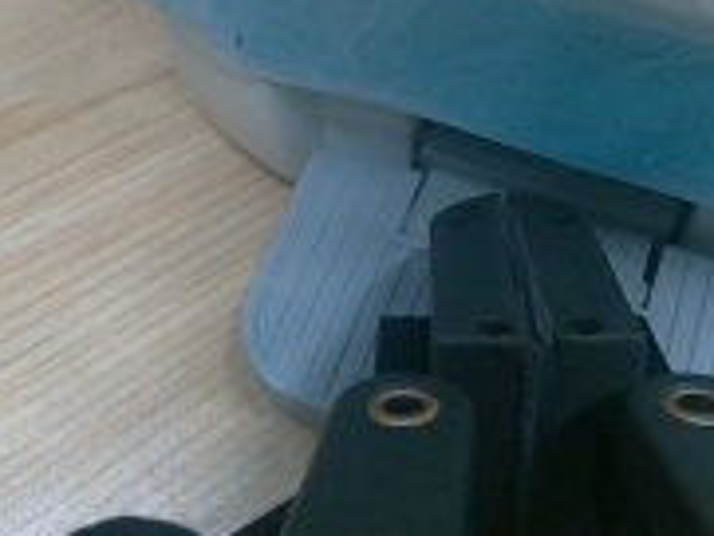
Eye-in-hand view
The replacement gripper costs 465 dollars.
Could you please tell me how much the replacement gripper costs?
The replacement gripper costs 465 dollars.
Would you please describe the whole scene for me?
A dark gripper with two jaws close together reaches in from the bottom of the view. Beyond it is a grey, grooved piece with a rounded corner, at the base of a pale object with a blue upper part. It all sits on a light surface with a wood-grain pattern.
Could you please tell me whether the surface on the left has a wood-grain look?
Yes, it does.
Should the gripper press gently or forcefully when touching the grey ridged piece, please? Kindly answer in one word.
Gently
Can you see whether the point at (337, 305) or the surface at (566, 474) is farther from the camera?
the point at (337, 305)
